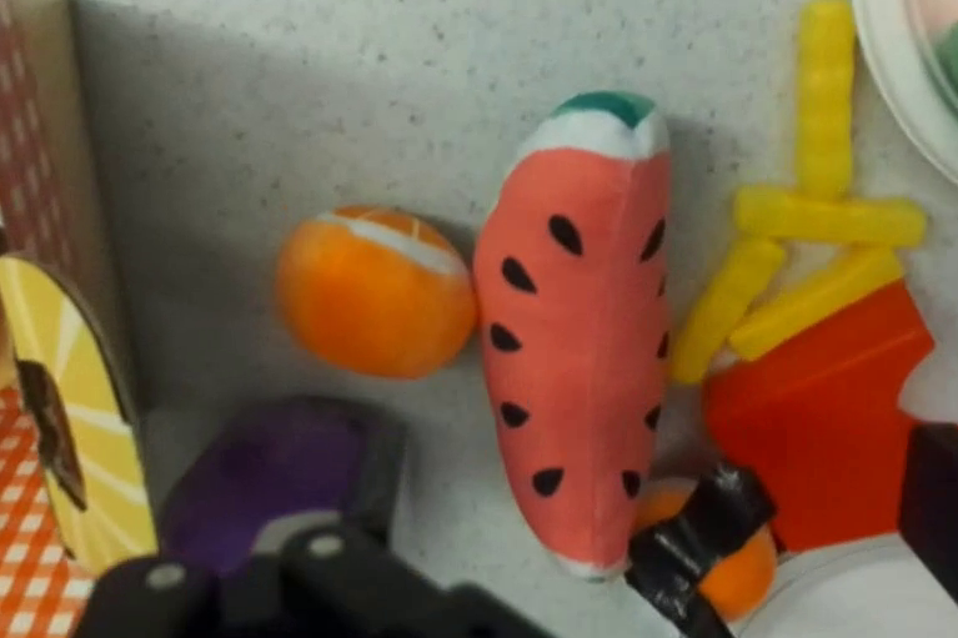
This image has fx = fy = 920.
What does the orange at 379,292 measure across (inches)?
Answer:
roughly 2.1 in
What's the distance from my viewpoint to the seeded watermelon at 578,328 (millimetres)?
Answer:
That's 235 mm.
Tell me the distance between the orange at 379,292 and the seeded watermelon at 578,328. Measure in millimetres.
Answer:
Just about 53 mm.
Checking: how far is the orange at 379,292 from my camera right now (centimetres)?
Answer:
The camera is 23.8 cm from the orange at 379,292.
